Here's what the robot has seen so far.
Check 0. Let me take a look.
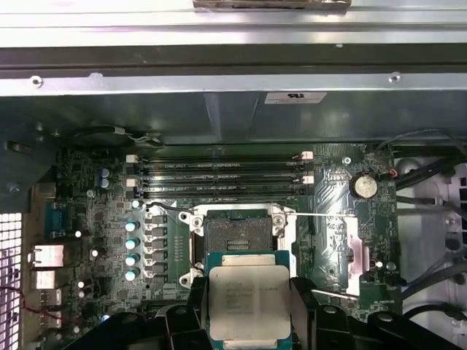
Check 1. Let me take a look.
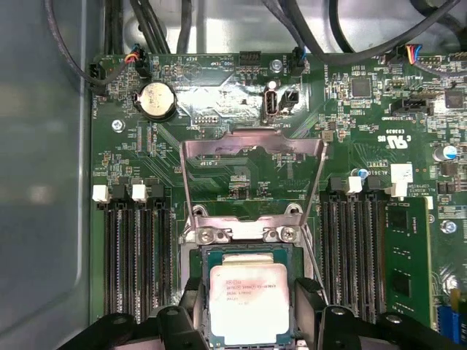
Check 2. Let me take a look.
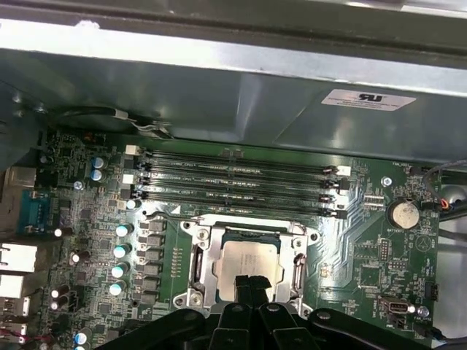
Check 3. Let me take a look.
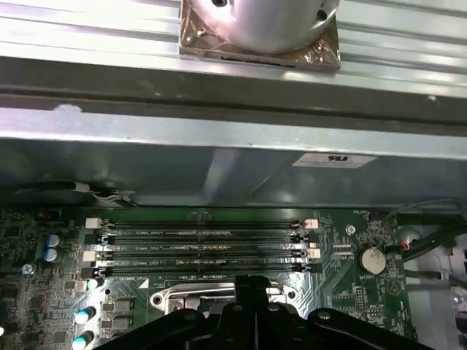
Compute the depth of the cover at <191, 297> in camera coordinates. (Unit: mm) 192
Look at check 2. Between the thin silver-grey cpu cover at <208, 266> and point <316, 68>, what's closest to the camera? point <316, 68>
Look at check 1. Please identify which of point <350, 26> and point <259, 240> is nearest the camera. point <259, 240>
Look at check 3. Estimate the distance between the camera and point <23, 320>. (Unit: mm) 177
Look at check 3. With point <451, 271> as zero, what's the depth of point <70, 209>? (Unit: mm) -52
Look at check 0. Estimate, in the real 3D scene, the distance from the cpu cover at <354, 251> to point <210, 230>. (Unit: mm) 115
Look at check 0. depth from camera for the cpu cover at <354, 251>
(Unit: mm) 209
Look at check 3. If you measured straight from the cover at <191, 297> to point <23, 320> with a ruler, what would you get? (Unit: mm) 103
